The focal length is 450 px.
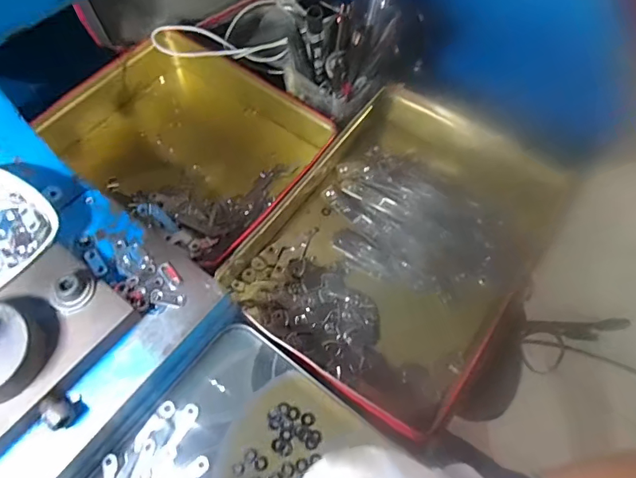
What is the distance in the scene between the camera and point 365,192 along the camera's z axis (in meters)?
0.500

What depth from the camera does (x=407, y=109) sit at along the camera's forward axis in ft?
1.701

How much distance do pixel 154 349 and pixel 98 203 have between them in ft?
0.444

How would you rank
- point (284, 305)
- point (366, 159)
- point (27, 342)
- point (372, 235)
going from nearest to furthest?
point (27, 342) → point (284, 305) → point (372, 235) → point (366, 159)

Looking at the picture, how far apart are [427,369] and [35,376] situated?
307 mm

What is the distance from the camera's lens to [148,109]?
1.772 ft

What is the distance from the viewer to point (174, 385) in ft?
1.123

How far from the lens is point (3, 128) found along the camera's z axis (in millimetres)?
333

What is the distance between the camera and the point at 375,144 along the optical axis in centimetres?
53.4

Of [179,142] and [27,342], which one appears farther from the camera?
[179,142]

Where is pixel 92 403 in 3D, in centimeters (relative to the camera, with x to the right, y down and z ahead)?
(-15.1, 11.0, 29.9)

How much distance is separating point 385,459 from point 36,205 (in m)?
0.302

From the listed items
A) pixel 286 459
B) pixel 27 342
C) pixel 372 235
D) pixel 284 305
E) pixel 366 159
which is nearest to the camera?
pixel 27 342

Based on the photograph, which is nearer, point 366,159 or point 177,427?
point 177,427

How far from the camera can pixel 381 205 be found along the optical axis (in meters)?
0.492

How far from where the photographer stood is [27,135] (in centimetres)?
34.7

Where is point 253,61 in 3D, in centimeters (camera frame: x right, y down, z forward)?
(-7.8, -21.3, 53.6)

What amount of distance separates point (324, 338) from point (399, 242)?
132 mm

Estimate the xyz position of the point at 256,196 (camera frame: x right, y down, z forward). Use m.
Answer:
(-0.067, -0.046, 0.485)

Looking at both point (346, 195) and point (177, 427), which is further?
point (346, 195)

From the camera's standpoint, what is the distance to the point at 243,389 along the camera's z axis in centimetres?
35.1

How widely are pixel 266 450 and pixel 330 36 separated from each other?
0.404 meters

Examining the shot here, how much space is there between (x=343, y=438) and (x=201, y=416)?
0.361 ft
